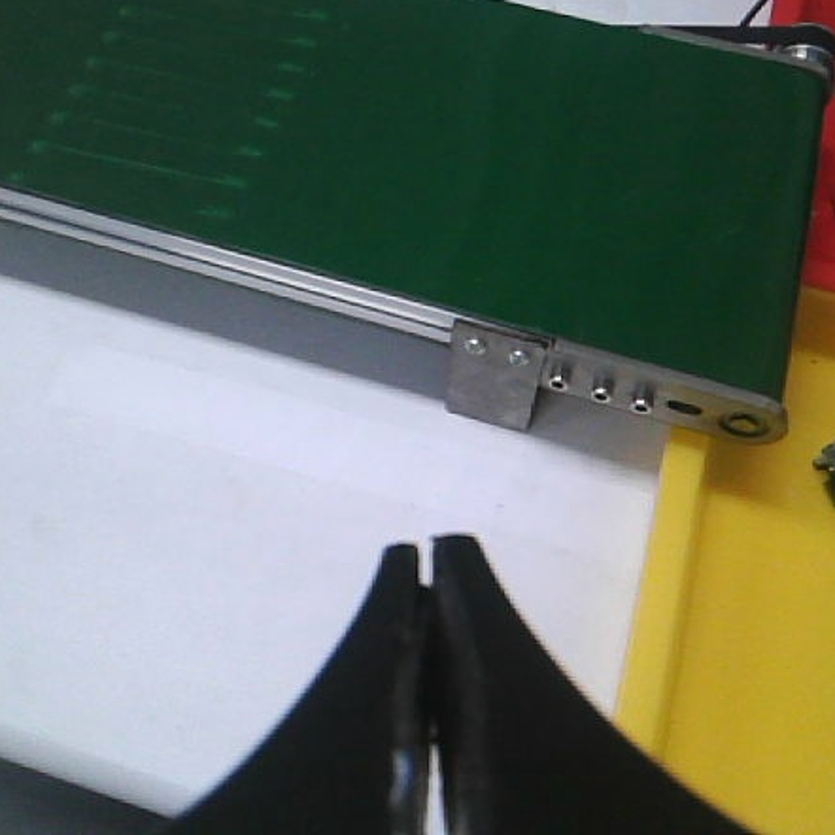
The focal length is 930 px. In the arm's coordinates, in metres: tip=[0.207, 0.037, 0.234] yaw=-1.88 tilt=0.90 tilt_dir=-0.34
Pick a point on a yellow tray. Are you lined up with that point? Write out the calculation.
Yellow tray: at (830, 679)
Where the gripper would land if it went straight down: (421, 805)
Offset right in the picture ≈ 0.143 m
Offset up in the picture ≈ 0.038 m
Picture right, in the arm's axes = (cos(yaw), sin(yaw)) = (cos(-1.88), sin(-1.88)) = (-0.304, -0.953)
Picture up, in the arm's axes = (-sin(yaw), cos(yaw)) = (0.953, -0.304)
Move = offset right × picture right + offset up × picture up = 0.143 × (-0.304, -0.953) + 0.038 × (0.953, -0.304) = (-0.007, -0.148) m
Goal = tip + move = (0.207, 0.037) + (-0.007, -0.148) = (0.200, -0.111) m
Length of the move = √((-0.007)² + (-0.148)²) = 0.148 m
Lined up (within 0.02 m)? 0.148 ≥ 0.02, so no
